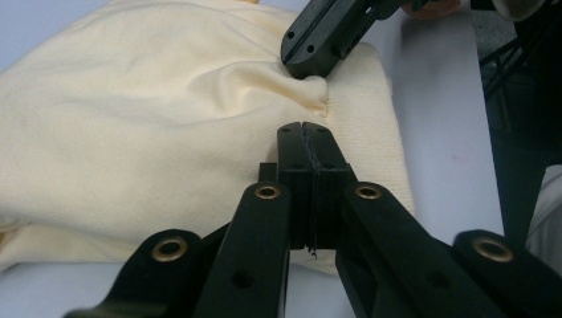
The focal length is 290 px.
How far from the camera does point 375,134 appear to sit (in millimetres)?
105

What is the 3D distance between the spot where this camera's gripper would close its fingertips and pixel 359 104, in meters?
0.031

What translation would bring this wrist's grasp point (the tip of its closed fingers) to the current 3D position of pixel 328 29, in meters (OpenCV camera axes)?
(0.009, -0.054, 0.005)

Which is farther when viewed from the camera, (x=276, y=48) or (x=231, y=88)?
(x=276, y=48)

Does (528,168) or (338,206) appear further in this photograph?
(528,168)

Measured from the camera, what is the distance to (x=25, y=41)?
0.743 ft

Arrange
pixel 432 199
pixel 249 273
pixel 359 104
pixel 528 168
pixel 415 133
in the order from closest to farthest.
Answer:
pixel 249 273 < pixel 359 104 < pixel 432 199 < pixel 415 133 < pixel 528 168

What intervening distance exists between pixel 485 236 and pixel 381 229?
23 mm

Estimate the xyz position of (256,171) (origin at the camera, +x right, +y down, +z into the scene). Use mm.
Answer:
(-8, 4, 100)

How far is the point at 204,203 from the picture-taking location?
0.099 metres

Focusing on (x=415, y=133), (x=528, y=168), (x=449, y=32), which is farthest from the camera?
(x=528, y=168)

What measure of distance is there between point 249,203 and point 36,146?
0.095 m

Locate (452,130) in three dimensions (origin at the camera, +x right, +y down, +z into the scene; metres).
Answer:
(0.096, -0.016, 0.160)

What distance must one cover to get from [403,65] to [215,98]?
138 mm

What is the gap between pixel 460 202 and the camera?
0.138 metres

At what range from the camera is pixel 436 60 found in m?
0.192

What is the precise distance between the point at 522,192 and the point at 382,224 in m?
0.232

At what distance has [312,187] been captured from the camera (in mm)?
79

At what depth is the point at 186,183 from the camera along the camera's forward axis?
0.099 m

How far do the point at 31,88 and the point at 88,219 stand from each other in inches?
2.54

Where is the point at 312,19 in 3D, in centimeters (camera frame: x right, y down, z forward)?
(1.3, -6.0, 12.2)

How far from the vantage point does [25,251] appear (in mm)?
125

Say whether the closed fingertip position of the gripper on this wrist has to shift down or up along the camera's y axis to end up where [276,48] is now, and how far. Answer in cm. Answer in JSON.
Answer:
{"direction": "up", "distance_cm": 5.9}

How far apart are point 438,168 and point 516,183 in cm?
13.5

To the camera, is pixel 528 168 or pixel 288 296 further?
pixel 528 168

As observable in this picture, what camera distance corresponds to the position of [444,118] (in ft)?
0.541

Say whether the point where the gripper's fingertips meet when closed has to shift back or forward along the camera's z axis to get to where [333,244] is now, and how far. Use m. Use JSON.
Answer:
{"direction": "back", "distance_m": 0.028}
